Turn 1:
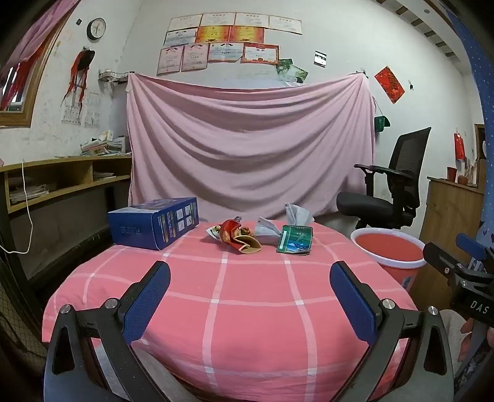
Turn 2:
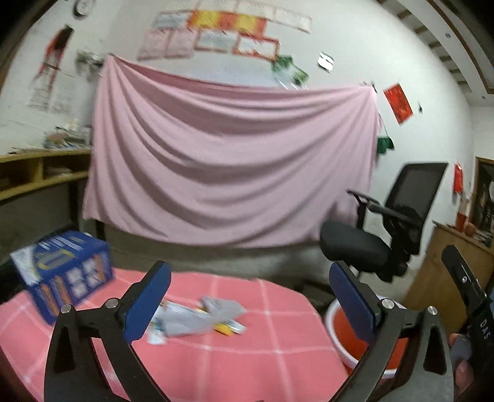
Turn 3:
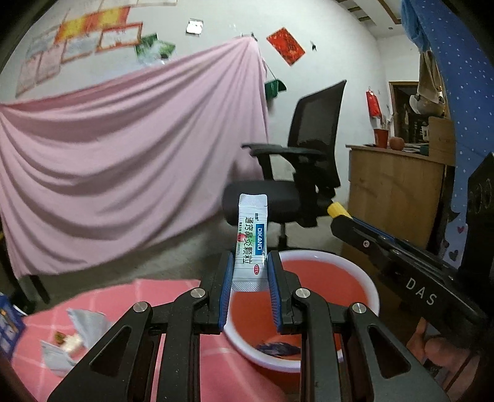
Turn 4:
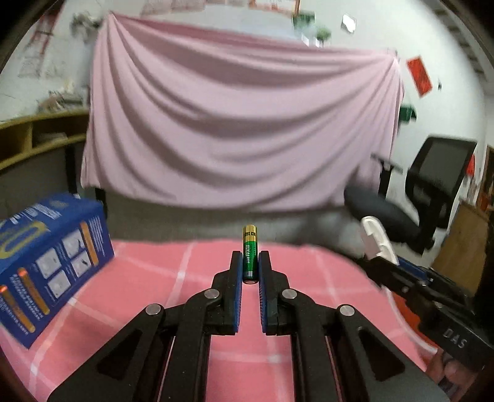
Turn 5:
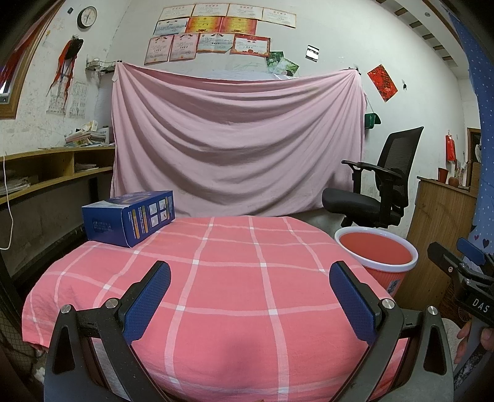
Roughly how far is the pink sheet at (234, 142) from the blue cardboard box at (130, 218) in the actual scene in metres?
The real-world distance between the pink sheet at (234, 142) and the blue cardboard box at (130, 218) is approximately 0.963 metres.
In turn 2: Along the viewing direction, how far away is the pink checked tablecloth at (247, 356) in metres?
The pink checked tablecloth at (247, 356) is at a depth of 0.206 metres.
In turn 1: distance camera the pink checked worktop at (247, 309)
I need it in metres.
In camera coordinates, the pink checked worktop at (247, 309) has a depth of 0.199 metres.
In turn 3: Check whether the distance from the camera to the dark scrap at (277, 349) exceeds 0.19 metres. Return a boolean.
True
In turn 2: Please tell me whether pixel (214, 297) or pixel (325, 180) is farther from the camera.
Between pixel (214, 297) and pixel (325, 180), the more distant from the lens is pixel (325, 180).
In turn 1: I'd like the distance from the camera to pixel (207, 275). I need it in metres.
Judging by eye, pixel (207, 275) is 0.266 metres from the camera.
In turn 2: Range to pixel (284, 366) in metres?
Pixel (284, 366) sits 0.190 metres from the camera.
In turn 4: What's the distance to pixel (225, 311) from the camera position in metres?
The z-distance from the camera to pixel (225, 311) is 0.072 metres.
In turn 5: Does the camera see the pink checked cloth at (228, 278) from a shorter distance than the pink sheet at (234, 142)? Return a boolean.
True
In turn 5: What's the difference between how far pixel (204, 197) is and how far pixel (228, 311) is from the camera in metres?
How much farther pixel (204, 197) is than pixel (228, 311) from the camera: 1.016 metres.
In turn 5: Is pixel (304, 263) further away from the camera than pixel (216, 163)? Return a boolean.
False
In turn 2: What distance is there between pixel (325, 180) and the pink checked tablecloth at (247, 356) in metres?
The distance separating pixel (325, 180) and the pink checked tablecloth at (247, 356) is roughly 1.060 metres.
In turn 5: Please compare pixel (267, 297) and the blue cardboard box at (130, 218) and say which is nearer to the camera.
Comparing how far pixel (267, 297) and the blue cardboard box at (130, 218) are from the camera, the nearer is pixel (267, 297).
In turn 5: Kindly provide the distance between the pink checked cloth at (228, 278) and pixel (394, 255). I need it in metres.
A string stretched from the pink checked cloth at (228, 278) to pixel (394, 255) would measure 0.553 metres.
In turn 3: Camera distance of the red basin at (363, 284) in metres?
The depth of the red basin at (363, 284) is 0.280 metres.
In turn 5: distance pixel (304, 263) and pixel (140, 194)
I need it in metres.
Measured in 3D, the distance from pixel (304, 263) to pixel (140, 194) is 0.378 metres.
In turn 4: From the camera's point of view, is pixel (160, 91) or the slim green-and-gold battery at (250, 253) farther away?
Checking the slim green-and-gold battery at (250, 253) against pixel (160, 91), the farther from the camera turns out to be pixel (160, 91).
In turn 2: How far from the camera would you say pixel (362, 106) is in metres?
In camera coordinates, pixel (362, 106) has a depth of 0.992 metres.
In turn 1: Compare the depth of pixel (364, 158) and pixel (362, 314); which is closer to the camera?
Of pixel (364, 158) and pixel (362, 314), the one in front from the camera's view is pixel (362, 314).
